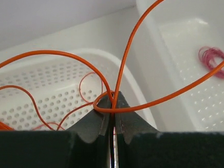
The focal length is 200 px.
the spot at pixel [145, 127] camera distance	8.2 cm
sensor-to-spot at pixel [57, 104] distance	36.0 cm
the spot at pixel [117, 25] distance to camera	44.0 cm
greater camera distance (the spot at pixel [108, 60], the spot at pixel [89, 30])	The spot at pixel [89, 30]
